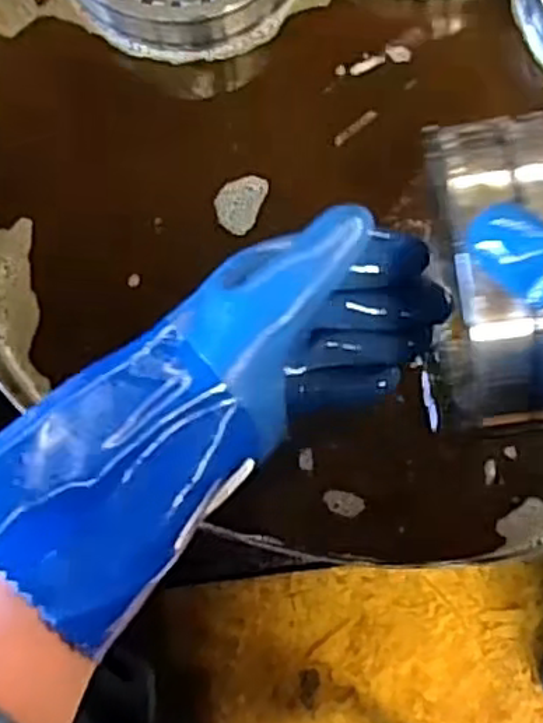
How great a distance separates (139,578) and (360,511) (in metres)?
0.19

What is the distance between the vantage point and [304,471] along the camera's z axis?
512mm

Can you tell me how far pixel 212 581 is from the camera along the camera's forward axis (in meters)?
0.79

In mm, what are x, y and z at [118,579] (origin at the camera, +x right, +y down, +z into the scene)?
(-60, 88, 347)

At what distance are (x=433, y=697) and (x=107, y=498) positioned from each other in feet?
1.84

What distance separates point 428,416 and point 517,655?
0.39 metres

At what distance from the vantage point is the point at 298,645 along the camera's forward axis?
797 mm

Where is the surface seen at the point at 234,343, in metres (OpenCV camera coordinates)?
(-0.014, -0.007, 0.358)

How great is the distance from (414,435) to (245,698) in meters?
0.40

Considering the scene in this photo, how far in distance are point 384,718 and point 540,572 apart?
20.4 cm

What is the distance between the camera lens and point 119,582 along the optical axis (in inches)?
13.70

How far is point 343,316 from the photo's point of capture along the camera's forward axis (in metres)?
0.43

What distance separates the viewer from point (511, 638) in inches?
30.67

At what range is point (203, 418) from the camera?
35.6 centimetres

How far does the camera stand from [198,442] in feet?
1.17

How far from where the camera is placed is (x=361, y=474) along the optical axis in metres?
0.51

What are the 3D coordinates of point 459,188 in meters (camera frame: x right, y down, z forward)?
(0.085, -0.078, 0.371)
